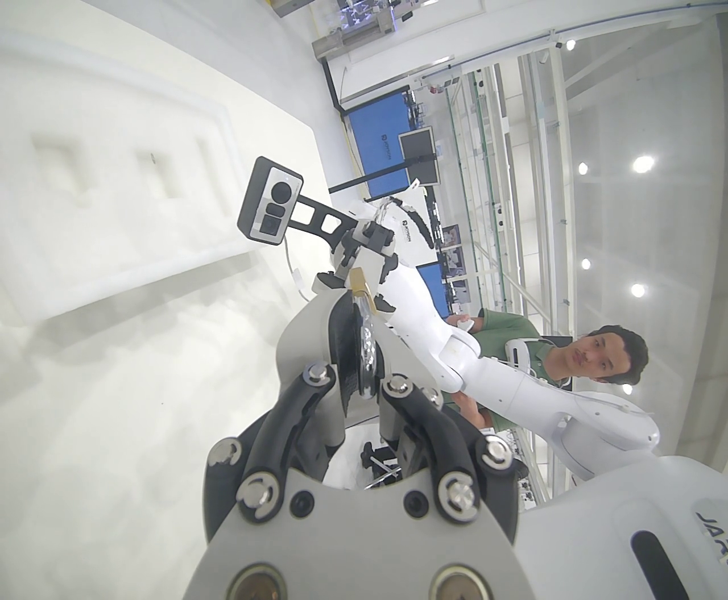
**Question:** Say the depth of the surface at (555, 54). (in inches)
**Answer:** 113.7 inches

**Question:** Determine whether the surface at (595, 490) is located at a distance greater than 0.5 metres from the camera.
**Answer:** Nope

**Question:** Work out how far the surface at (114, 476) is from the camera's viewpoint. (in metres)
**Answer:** 0.220 metres

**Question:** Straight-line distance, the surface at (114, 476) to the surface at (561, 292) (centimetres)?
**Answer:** 532.5 centimetres

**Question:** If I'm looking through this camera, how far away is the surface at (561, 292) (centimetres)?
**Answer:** 425.0 centimetres

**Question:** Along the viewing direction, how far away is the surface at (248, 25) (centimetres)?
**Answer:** 172.6 centimetres

